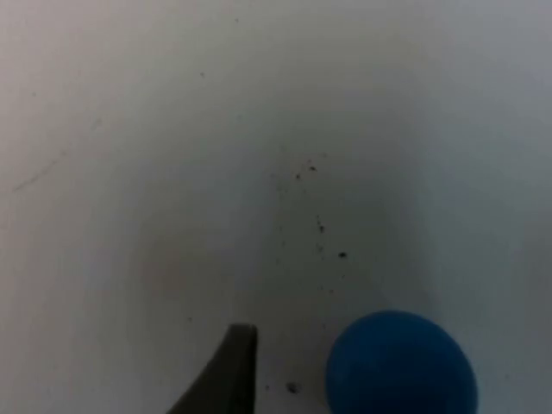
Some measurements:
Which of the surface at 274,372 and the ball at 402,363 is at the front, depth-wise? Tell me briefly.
The ball at 402,363 is nearer the lens.

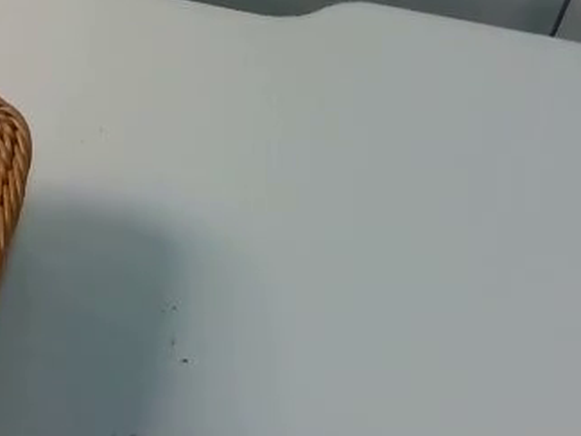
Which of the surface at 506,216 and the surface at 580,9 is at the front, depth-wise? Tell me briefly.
The surface at 506,216 is nearer the lens.

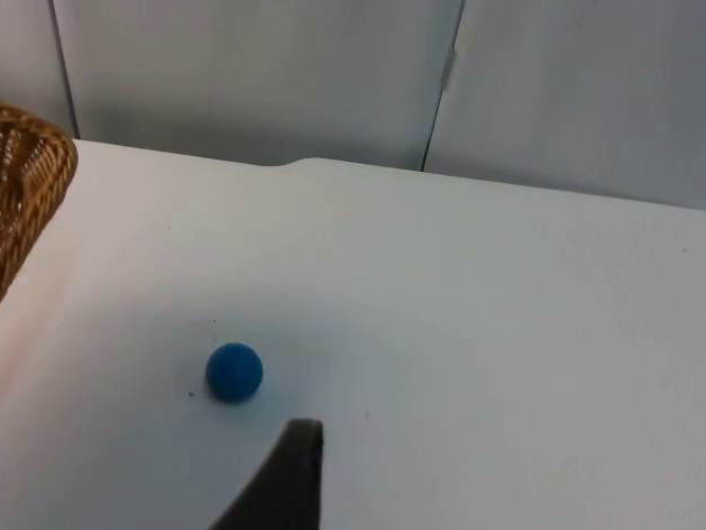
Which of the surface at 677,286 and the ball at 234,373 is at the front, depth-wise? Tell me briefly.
The ball at 234,373 is nearer the lens.

